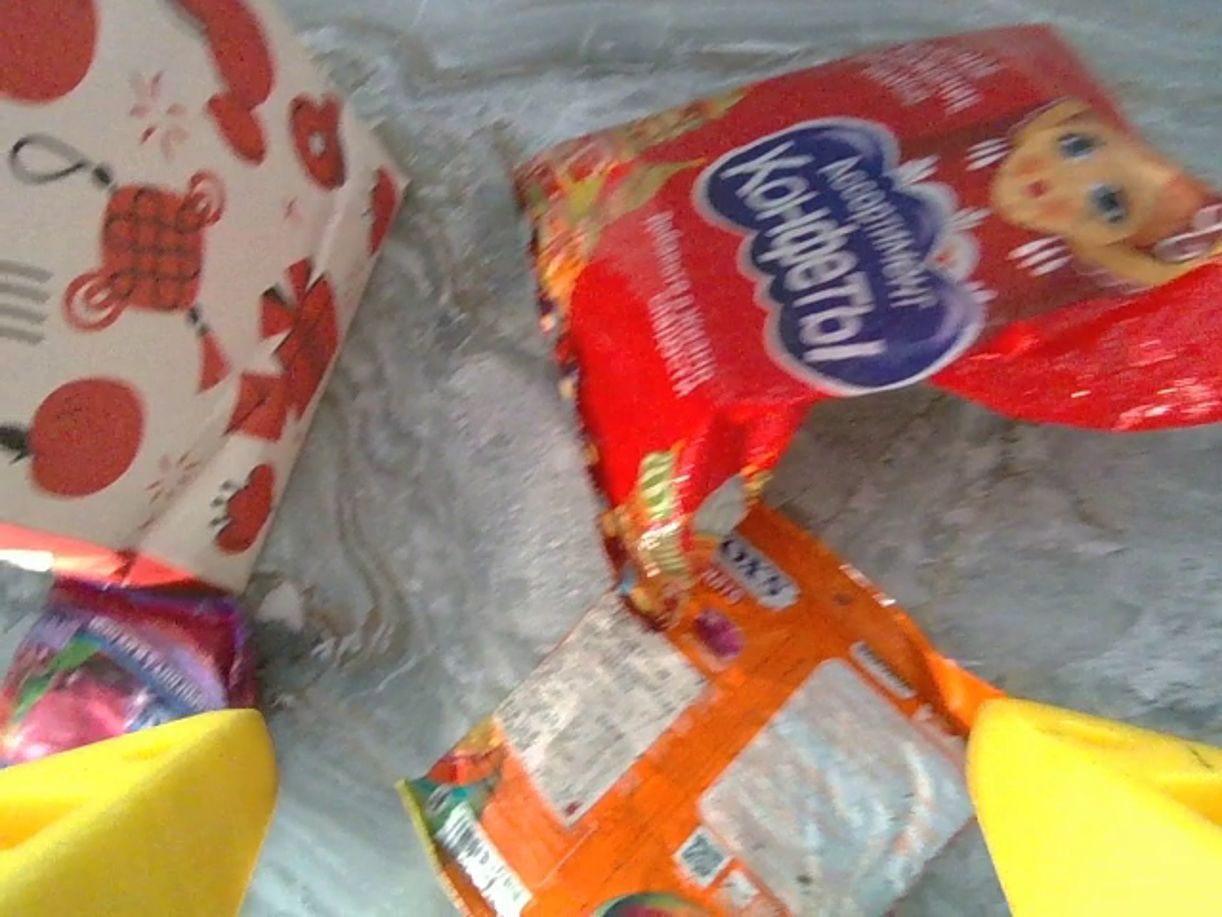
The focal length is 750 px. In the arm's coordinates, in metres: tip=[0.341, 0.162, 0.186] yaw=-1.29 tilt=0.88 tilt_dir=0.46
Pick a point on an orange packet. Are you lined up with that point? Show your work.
Orange packet: pixel (753, 759)
Going straight down, the gripper lands at: (721, 769)
Error right in the picture ≈ 0.009 m
Error up in the picture ≈ 0.003 m
Picture right, in the arm's axes = (cos(yaw), sin(yaw)) = (cos(-1.29), sin(-1.29)) = (0.277, -0.961)
Picture up, in the arm's axes = (-sin(yaw), cos(yaw)) = (0.961, 0.277)
Move = error right × picture right + error up × picture up = 0.009 × (0.277, -0.961) + 0.003 × (0.961, 0.277) = (0.005, -0.008) m
Goal = tip + move = (0.341, 0.162) + (0.005, -0.008) = (0.346, 0.154) m
Length of the move = √(0.005² + (-0.008)²) = 0.009 m
Lined up (within 0.02 m)? 0.009 < 0.02, so yes
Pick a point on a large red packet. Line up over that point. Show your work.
Large red packet: pixel (940, 211)
Going straight down, the gripper lands at: (721, 769)
Error right in the picture ≈ 0.075 m
Error up in the picture ≈ 0.137 m
Picture right, in the arm's axes = (cos(yaw), sin(yaw)) = (cos(-1.29), sin(-1.29)) = (0.277, -0.961)
Picture up, in the arm's axes = (-sin(yaw), cos(yaw)) = (0.961, 0.277)
Move = error right × picture right + error up × picture up = 0.075 × (0.277, -0.961) + 0.137 × (0.961, 0.277) = (0.152, -0.034) m
Goal = tip + move = (0.341, 0.162) + (0.152, -0.034) = (0.493, 0.128) m
Length of the move = √(0.152² + (-0.034)²) = 0.156 m
Lined up already (within 0.02 m)? 0.156 ≥ 0.02, so no
